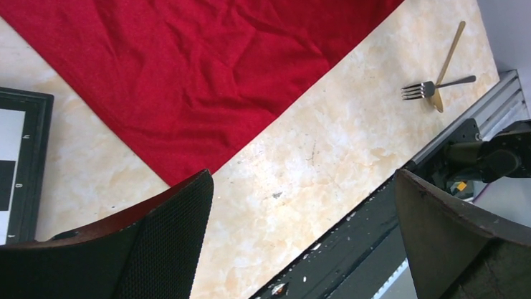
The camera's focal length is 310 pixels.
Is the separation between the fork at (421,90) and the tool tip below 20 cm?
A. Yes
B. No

B.

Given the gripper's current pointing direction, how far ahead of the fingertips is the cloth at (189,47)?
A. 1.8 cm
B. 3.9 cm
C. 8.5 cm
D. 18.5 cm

D.

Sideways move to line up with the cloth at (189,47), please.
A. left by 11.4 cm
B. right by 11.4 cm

A.

